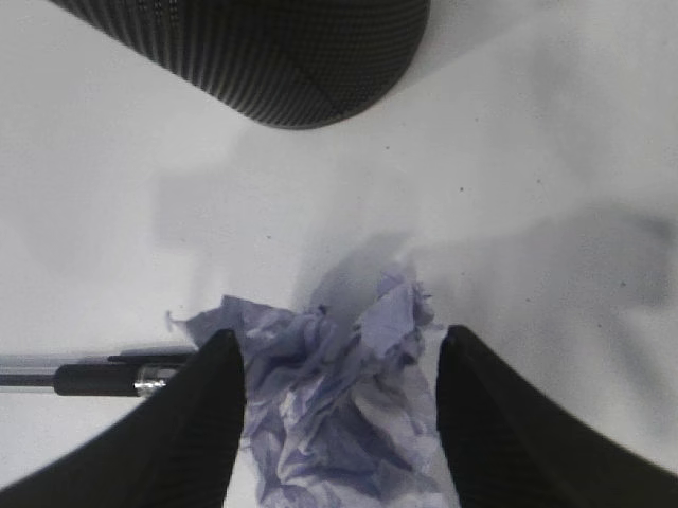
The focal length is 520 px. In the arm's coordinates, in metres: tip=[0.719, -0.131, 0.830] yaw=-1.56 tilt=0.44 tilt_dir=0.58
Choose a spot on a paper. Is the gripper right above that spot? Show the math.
Paper: at (339, 424)
Where the gripper would land: (365, 307)
Error right in the picture: about -0.002 m
Error up in the picture: about -0.026 m
Picture right, in the arm's axes = (cos(yaw), sin(yaw)) = (cos(-1.56), sin(-1.56)) = (0.011, -1.000)
Picture up, in the arm's axes = (-sin(yaw), cos(yaw)) = (1.000, 0.011)
Move = error right * picture right + error up * picture up = -0.002 * (0.011, -1.000) + (-0.026) * (1.000, 0.011) = (-0.026, 0.002) m
Target = tip + move = (0.719, -0.131) + (-0.026, 0.002) = (0.693, -0.129) m
Length of the move = sqrt((-0.026)^2 + 0.002^2) = 0.026 m
Lined up (within 0.02 m)? 0.026 >= 0.02, so no
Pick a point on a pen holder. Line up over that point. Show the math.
Pen holder: at (266, 54)
Where the gripper would land: (365, 307)
Error right in the picture: about -0.010 m
Error up in the picture: about 0.062 m
Picture right, in the arm's axes = (cos(yaw), sin(yaw)) = (cos(-1.56), sin(-1.56)) = (0.011, -1.000)
Picture up, in the arm's axes = (-sin(yaw), cos(yaw)) = (1.000, 0.011)
Move = error right * picture right + error up * picture up = -0.010 * (0.011, -1.000) + 0.062 * (1.000, 0.011) = (0.062, 0.011) m
Target = tip + move = (0.719, -0.131) + (0.062, 0.011) = (0.781, -0.120) m
Length of the move = sqrt(0.062^2 + 0.011^2) = 0.063 m
Lined up to begin with (within 0.02 m)? 0.063 >= 0.02, so no
